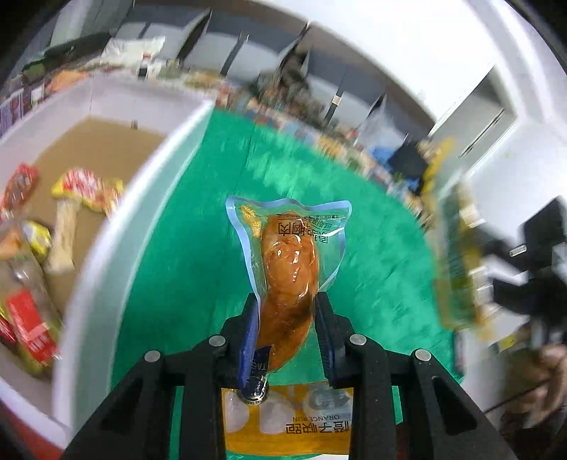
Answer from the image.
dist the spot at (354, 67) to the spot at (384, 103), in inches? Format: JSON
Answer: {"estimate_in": 13.1}
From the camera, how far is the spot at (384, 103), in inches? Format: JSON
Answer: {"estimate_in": 46.6}
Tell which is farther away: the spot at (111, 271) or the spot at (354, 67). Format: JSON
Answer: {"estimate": "spot at (354, 67)"}
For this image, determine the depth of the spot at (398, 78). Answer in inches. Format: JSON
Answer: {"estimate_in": 43.8}
